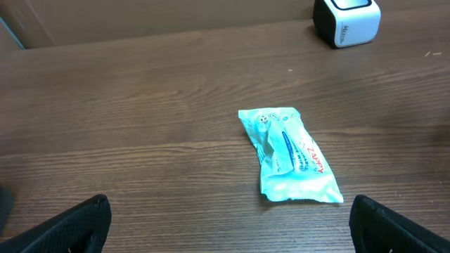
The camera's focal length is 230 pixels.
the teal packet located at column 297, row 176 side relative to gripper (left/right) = right
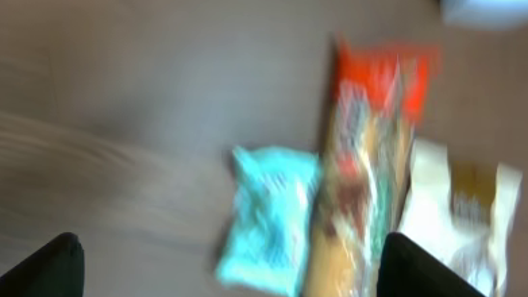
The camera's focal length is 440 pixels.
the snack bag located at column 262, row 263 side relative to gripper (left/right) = right
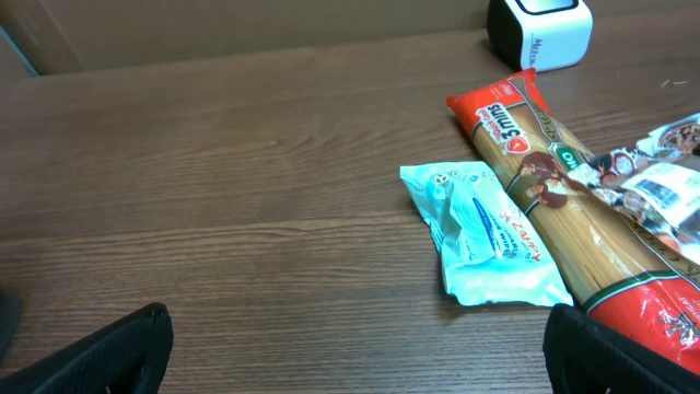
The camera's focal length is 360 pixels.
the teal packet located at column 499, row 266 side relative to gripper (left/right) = right
